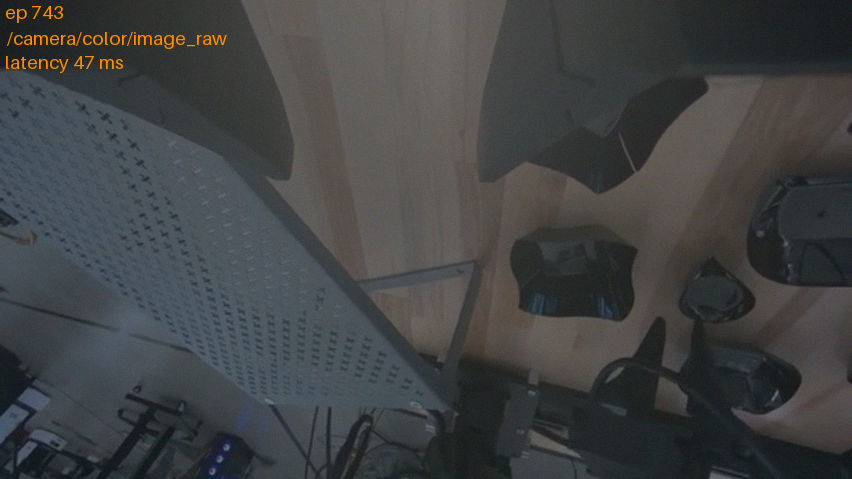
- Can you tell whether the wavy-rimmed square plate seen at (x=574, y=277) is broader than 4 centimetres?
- Yes
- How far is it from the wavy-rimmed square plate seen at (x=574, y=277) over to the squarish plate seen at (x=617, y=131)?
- 14.7 centimetres
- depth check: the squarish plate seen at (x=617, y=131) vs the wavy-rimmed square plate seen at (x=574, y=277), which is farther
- The wavy-rimmed square plate
